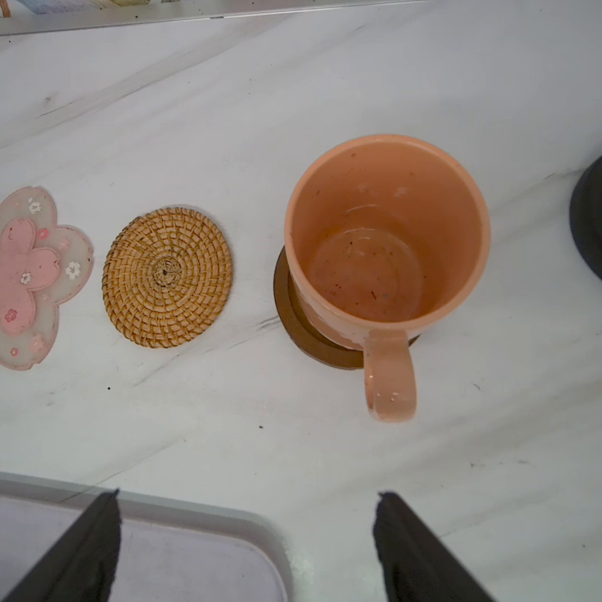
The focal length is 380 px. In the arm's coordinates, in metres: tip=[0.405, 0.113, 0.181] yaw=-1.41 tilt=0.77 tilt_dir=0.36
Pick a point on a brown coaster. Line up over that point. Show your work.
Brown coaster: at (167, 279)
Spot straight below the gripper: (295, 462)
Offset right in the image ≈ -0.094 m
Offset up in the image ≈ 0.124 m
Image right, in the arm's axes = (cos(yaw), sin(yaw)) = (cos(-1.41), sin(-1.41)) = (0.160, -0.987)
Image up, in the arm's axes = (-sin(yaw), cos(yaw)) = (0.987, 0.160)
Move = offset right × image right + offset up × image up = -0.094 × (0.160, -0.987) + 0.124 × (0.987, 0.160) = (0.107, 0.113) m
Goal = tip + move = (0.405, 0.113) + (0.107, 0.113) = (0.512, 0.226) m
Length of the move = √(0.107² + 0.113²) = 0.156 m
Lined up before the move (within 0.02 m)? 0.156 ≥ 0.02, so no
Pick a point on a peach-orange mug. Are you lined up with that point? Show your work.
Peach-orange mug: at (389, 213)
Spot straight below the gripper: (295, 462)
Offset right in the image ≈ 0.065 m
Offset up in the image ≈ 0.139 m
Image right, in the arm's axes = (cos(yaw), sin(yaw)) = (cos(-1.41), sin(-1.41)) = (0.160, -0.987)
Image up, in the arm's axes = (-sin(yaw), cos(yaw)) = (0.987, 0.160)
Move = offset right × image right + offset up × image up = 0.065 × (0.160, -0.987) + 0.139 × (0.987, 0.160) = (0.148, -0.042) m
Goal = tip + move = (0.405, 0.113) + (0.148, -0.042) = (0.553, 0.071) m
Length of the move = √(0.148² + (-0.042)²) = 0.154 m
Lined up (within 0.02 m)? 0.154 ≥ 0.02, so no
